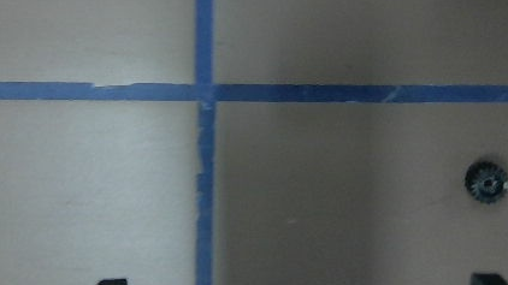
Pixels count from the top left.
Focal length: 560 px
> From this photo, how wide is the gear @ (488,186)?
2.6 cm
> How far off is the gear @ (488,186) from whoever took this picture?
32.5 cm
